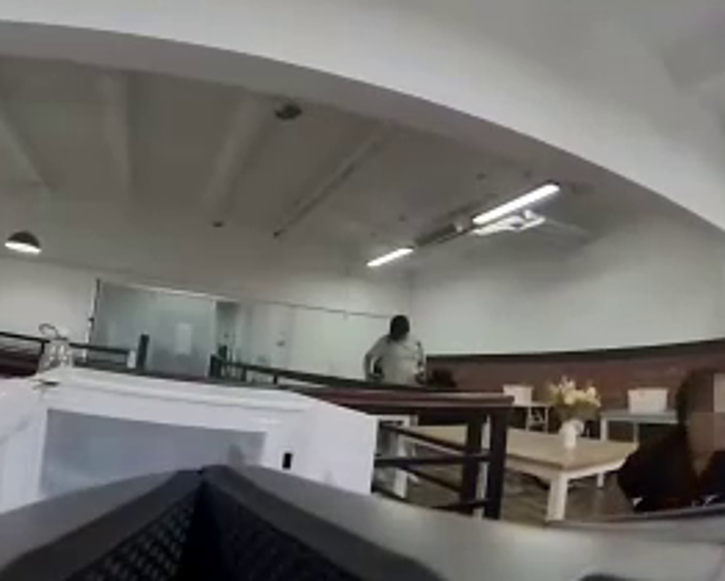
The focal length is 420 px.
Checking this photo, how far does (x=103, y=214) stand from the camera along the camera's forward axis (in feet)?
13.976

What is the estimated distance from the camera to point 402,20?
1.752 m

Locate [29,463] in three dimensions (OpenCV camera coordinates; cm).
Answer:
(-34.8, 20.8, 34.2)

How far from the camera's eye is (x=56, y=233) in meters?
3.966

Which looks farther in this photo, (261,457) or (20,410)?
(261,457)

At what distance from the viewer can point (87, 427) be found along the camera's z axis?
44.9 cm

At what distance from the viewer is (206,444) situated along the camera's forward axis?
51.7cm

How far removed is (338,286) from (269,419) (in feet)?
17.038

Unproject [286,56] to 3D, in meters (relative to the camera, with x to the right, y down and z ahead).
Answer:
(-0.231, -0.876, 1.435)

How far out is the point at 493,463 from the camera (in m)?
1.710

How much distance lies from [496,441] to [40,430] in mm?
1685

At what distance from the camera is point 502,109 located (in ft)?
6.377

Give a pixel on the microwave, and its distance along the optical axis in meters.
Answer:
(81, 441), 0.452 meters

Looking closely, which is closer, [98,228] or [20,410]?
[20,410]

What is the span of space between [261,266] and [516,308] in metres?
3.268

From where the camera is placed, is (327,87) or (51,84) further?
(51,84)

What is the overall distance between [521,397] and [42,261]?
616.9 centimetres

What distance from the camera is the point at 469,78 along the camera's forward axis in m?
1.875
